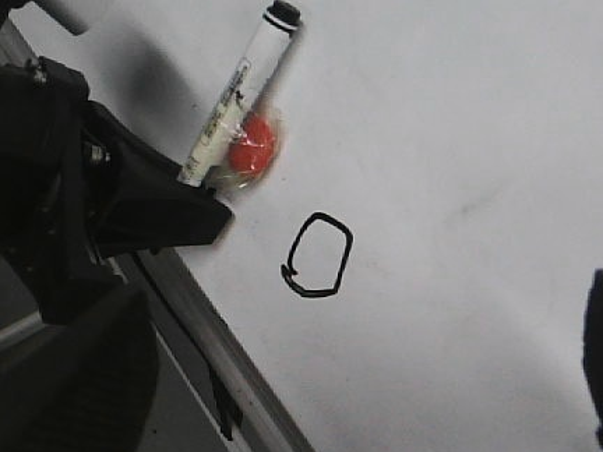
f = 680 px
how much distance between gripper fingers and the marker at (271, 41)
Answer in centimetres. 19.3 centimetres
